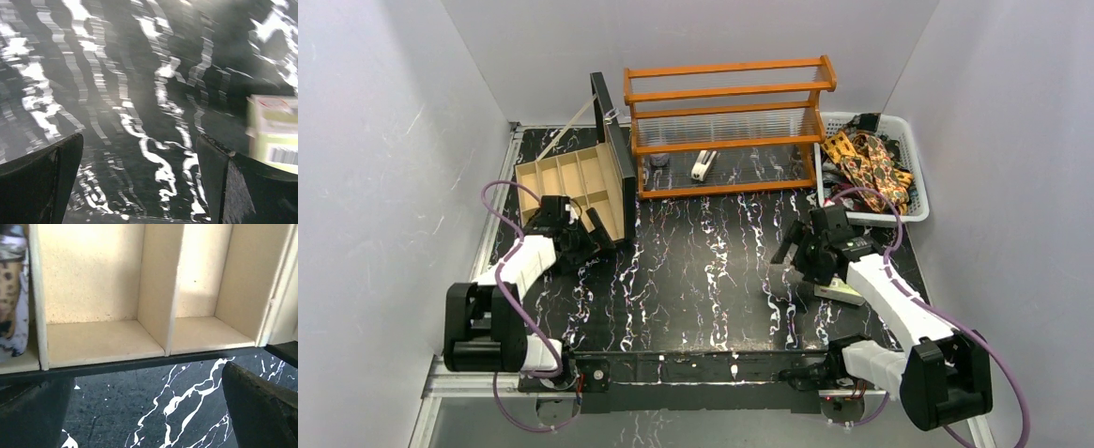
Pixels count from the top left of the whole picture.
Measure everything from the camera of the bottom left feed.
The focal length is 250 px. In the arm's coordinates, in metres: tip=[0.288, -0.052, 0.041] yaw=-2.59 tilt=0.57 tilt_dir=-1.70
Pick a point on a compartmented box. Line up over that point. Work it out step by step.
Compartmented box: pixel (103, 340)
Spot straight below the gripper: (133, 347)
Error right in the image: about -0.025 m
Error up in the image: about 0.022 m
Image right, in the arm's axes = (cos(yaw), sin(yaw)) = (cos(-2.59), sin(-2.59)) = (-0.852, -0.524)
Image up, in the arm's axes = (-sin(yaw), cos(yaw)) = (0.524, -0.852)
Move = error right * image right + error up * image up = -0.025 * (-0.852, -0.524) + 0.022 * (0.524, -0.852) = (0.033, -0.006) m
New position = tip + move = (0.288, -0.052) + (0.033, -0.006) = (0.321, -0.058) m
Distance to move = sqrt(0.033^2 + (-0.006)^2) = 0.034 m
Lined up before moving (within 0.02 m)? 0.034 >= 0.02, so no
